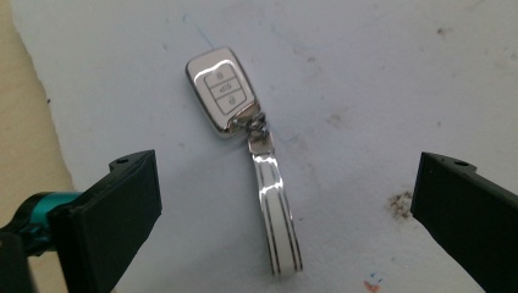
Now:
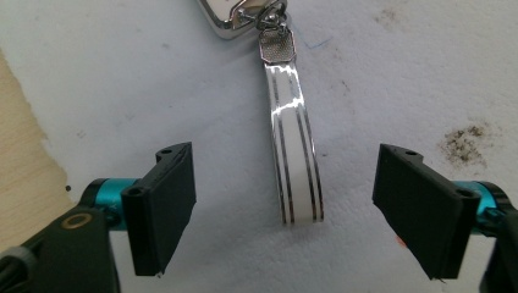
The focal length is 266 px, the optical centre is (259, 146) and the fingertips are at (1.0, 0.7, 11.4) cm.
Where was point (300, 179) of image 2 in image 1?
[283, 241]
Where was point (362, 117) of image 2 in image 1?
[325, 189]
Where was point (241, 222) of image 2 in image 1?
[236, 276]
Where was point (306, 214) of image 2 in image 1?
[289, 266]
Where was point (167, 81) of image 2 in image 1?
[182, 169]
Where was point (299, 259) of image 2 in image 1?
out of view
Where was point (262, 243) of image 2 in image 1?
out of view
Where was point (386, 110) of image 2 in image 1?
[342, 183]
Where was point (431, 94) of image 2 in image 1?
[373, 170]
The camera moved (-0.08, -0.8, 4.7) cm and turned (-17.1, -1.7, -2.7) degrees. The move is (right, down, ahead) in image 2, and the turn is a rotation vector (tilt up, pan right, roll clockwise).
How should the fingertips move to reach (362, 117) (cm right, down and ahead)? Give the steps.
In image 1: (325, 189)
Lens distortion: small
With the camera's turn undone = (325, 189) rotated by (17.1, 1.7, 2.7) degrees = (333, 112)
Disparity in x = 333 - 362 = -29 px
Pixels from centre = 333 - 259 = 74 px
Depth = (focal length * move right - pixels from centre * move ahead) / disparity = (266 * (-0.08) - 74 * 4.7) / (-29) = (-21.28 - 347.8) / (-29) = -369.08 / (-29) = 12.7 cm
Right of the camera = (x - centre x) * depth / focal length = (362 - 259) * 12.7 / 266 = 4.9 cm
Down from the camera = (y - centre y) * depth / focal length = (117 - 146) * 12.7 / 266 = -1.4 cm
From the fingertips = (right, down, depth) - fingertips = (4.9, -1.4, 12.7) - (1.0, 0.7, 11.4) = (3.9, -2.1, 1.3) cm
Between the fingers? no
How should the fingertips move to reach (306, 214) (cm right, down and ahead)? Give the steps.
In image 1: (289, 266)
Lens distortion: small
With the camera's turn undone = (289, 266) rotated by (17.1, 1.7, 2.7) degrees = (291, 181)
Disparity in y = 181 - 214 = -33 px
Pixels from centre = 181 - 146 = 35 px
Depth = (focal length * move down - pixels from centre * move ahead) / disparity = (266 * (-0.8) - 35 * 4.7) / (-33) = (-212.8 - 164.5) / (-33) = -377.3 / (-33) = 11.4 cm
Right of the camera = (x - centre x) * depth / focal length = (306 - 259) * 11.4 / 266 = 2.0 cm
Down from the camera = (y - centre y) * depth / focal length = (214 - 146) * 11.4 / 266 = 2.9 cm
From the fingertips = (right, down, depth) - fingertips = (2.0, 2.9, 11.4) - (1.0, 0.7, 11.4) = (1.0, 2.2, 0.0) cm
Between the fingers? no
